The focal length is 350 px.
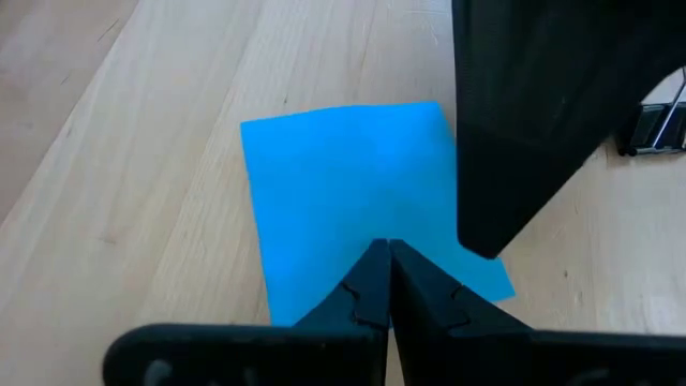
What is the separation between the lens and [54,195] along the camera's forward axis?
9.0 cm

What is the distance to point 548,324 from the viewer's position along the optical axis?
0.098 meters

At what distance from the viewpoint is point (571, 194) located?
114 mm

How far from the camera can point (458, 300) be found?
6.7 cm

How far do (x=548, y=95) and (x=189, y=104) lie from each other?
9.5 centimetres

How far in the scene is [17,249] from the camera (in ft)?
0.277

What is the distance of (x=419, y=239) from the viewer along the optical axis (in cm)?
10.8

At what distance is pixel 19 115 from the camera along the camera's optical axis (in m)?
0.095

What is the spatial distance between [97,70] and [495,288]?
13.5 centimetres

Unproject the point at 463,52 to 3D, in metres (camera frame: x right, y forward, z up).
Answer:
(0.029, 0.086, 0.036)

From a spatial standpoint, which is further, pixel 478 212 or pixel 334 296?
pixel 478 212

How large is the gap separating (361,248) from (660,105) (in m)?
0.131

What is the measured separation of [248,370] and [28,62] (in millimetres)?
119

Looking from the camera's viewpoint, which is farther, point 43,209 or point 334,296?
point 43,209

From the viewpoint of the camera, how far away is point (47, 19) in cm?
10.6

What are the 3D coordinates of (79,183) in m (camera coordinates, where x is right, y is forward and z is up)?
(-0.071, 0.092, 0.003)

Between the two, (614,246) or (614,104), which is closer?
(614,104)

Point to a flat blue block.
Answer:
[343, 183]
